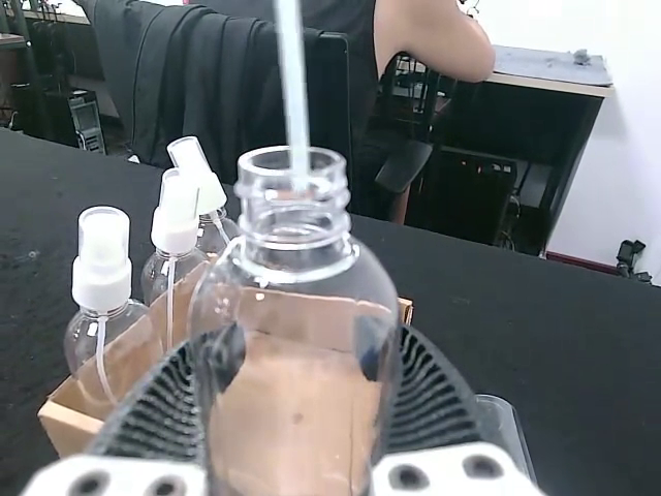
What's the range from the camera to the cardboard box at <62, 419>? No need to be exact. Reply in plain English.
I'd say 21 cm.
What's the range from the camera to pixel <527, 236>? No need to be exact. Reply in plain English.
I'd say 163 cm.
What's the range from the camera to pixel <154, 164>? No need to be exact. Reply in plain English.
I'd say 70 cm.
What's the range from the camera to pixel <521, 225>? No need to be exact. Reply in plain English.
I'd say 166 cm.
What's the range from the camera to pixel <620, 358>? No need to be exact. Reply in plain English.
I'd say 33 cm.
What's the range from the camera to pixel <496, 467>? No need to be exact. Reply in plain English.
I'd say 8 cm.
